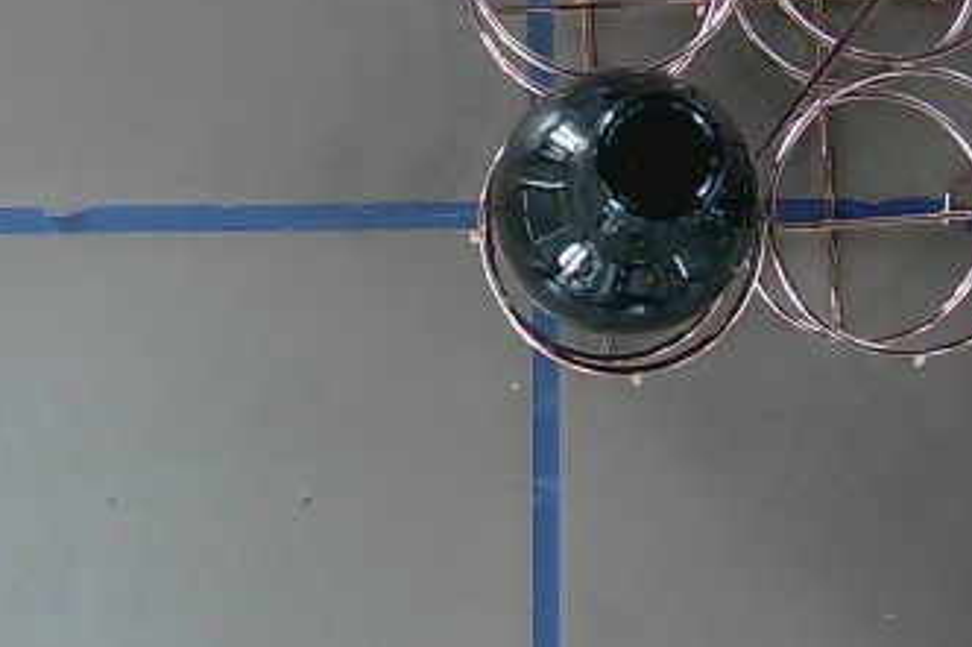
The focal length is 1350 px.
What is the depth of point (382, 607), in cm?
53.1
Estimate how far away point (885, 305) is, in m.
0.524
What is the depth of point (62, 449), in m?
0.524
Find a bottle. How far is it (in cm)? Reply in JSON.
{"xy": [625, 182], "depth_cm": 26.3}
